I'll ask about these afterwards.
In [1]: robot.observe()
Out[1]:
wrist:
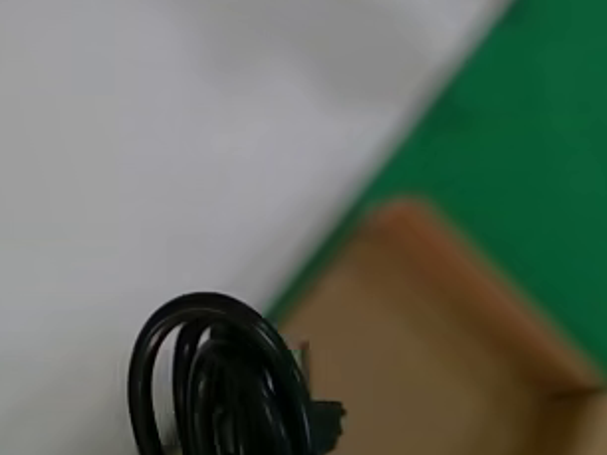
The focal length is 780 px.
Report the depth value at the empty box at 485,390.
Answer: 20.5 inches
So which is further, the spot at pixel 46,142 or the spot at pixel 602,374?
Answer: the spot at pixel 602,374
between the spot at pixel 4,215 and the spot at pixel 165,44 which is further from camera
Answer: the spot at pixel 165,44
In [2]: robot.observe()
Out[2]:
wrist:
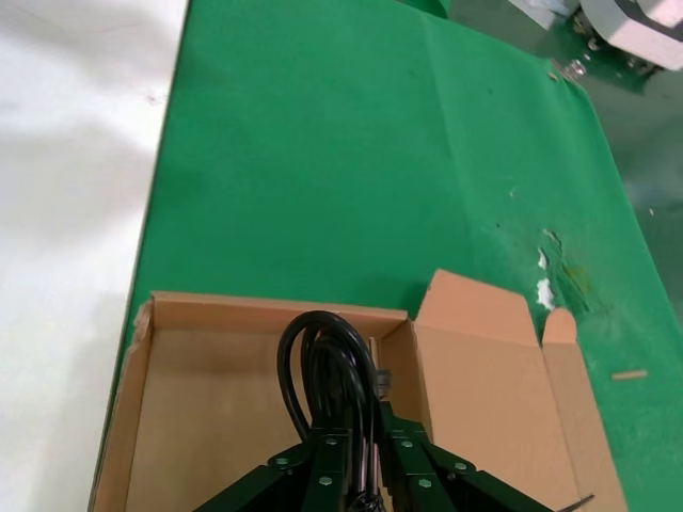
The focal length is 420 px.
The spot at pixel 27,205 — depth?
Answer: 11.3 inches
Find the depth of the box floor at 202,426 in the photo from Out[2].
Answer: 10.5 inches
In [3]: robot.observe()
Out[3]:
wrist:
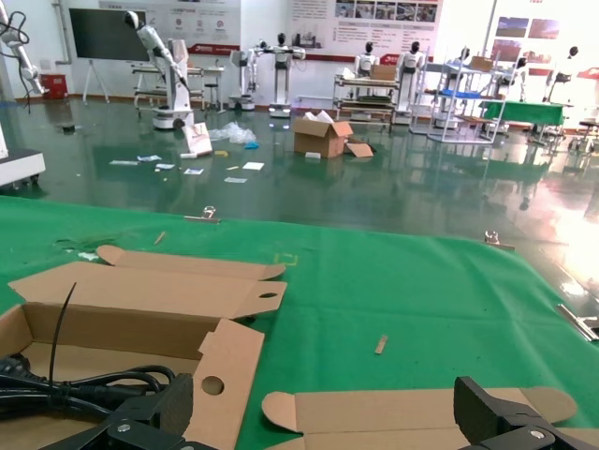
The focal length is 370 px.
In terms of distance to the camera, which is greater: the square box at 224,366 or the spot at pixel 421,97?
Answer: the spot at pixel 421,97
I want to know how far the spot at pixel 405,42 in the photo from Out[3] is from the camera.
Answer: 213.6 inches
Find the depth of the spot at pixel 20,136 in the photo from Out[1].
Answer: 16.6 inches
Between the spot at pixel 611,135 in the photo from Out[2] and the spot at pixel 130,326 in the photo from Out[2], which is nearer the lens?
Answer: the spot at pixel 130,326 in the photo from Out[2]
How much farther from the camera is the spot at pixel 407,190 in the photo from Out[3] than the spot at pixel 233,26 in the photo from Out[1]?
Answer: 107.5 inches
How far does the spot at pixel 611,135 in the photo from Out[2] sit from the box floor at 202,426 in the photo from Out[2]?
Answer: 98.0 inches
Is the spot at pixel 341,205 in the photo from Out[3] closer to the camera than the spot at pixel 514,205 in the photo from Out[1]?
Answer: no
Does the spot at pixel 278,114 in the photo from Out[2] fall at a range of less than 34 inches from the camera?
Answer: yes
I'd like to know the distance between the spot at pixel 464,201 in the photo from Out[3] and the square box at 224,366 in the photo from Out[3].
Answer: 123.7 inches
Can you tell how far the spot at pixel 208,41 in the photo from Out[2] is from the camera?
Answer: 16.6 inches
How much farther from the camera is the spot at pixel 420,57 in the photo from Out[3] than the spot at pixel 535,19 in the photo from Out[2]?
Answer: 109.0 inches
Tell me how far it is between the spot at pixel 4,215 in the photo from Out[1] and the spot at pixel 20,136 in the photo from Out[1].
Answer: 1.9 inches
